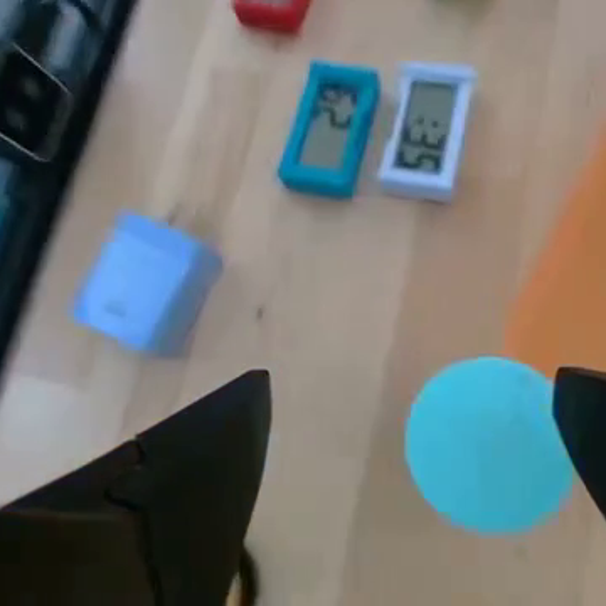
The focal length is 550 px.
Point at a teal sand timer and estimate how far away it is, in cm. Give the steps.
Location: (487, 441)
Edges: (464, 361), (507, 534)
Apparent span = √((507 − 464)² + (534 − 361)²) = 178 px
Real span ≈ 4.4 cm
Distance from the camera = focal length × real span / apparent span = 550 × 4.4 / 178 = 13.6 cm
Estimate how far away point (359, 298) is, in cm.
25.3
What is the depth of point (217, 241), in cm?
27.0
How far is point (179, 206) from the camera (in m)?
0.28
